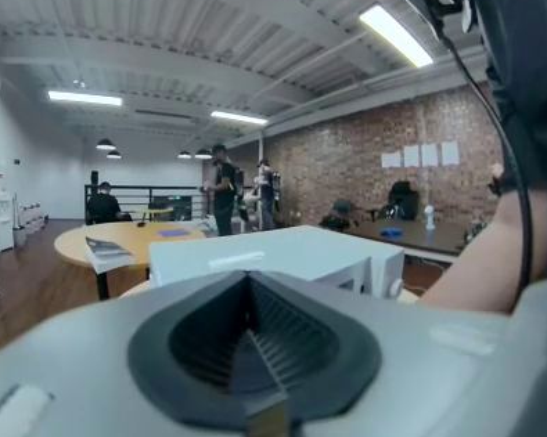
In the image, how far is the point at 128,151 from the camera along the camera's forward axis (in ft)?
13.405

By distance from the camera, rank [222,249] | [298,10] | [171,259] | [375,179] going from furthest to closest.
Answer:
[375,179], [298,10], [222,249], [171,259]

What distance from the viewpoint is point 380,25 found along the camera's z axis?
108.5 cm

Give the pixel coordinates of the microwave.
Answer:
[267, 256]

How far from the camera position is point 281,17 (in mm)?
1275

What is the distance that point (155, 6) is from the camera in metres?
1.143

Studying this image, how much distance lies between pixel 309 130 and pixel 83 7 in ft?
13.557

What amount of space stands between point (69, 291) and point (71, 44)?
2.889 m

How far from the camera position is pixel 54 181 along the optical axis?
122.87 inches

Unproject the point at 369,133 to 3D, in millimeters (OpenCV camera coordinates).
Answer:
(1580, -1297, 3070)

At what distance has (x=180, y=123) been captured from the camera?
4139 millimetres

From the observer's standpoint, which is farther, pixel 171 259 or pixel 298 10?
pixel 298 10

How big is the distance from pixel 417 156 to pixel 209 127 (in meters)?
4.331

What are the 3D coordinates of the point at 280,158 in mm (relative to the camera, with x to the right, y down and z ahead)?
(187, -1414, 4786)

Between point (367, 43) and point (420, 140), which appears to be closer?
point (367, 43)

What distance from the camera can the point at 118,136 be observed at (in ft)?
12.691

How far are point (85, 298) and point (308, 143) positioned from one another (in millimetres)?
4287

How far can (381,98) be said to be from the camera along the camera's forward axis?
8.987ft
